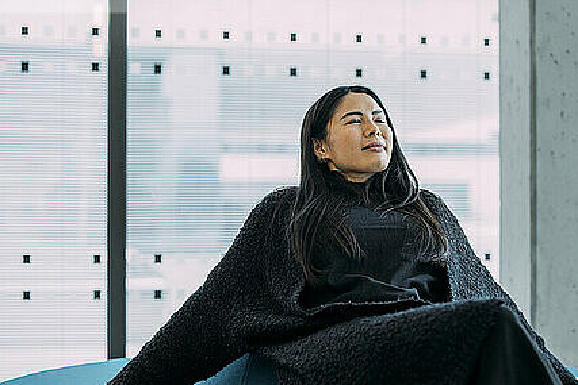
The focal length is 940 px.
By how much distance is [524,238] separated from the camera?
327 centimetres

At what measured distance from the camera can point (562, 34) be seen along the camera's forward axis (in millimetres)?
3238

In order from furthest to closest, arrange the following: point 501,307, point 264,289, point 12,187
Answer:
1. point 12,187
2. point 264,289
3. point 501,307

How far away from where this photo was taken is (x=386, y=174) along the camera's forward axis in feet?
8.55

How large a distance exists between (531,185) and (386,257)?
1.04 metres

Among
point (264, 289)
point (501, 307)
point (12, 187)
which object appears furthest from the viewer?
point (12, 187)

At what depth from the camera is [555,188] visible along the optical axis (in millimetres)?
3230

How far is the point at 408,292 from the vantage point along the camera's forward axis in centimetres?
227

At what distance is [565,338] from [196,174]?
1.42 metres

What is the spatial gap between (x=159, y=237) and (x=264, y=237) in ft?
3.46

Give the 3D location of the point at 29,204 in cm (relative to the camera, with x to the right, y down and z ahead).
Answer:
(-91, 4, 336)

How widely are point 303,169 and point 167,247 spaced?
3.29 feet

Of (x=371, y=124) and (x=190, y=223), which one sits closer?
(x=371, y=124)

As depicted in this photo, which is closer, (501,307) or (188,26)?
(501,307)

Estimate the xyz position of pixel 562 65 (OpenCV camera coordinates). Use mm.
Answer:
(948, -441, 3235)

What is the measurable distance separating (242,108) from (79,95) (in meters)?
0.58

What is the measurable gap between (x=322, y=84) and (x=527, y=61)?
739mm

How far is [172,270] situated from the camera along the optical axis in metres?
3.41

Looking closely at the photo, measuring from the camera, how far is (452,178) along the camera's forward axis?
3.52 meters

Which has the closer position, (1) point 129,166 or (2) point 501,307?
(2) point 501,307

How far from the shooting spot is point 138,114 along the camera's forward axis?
133 inches

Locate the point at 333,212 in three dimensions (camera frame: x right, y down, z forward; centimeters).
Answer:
(11, 5, 243)

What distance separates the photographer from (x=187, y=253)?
3.42 metres
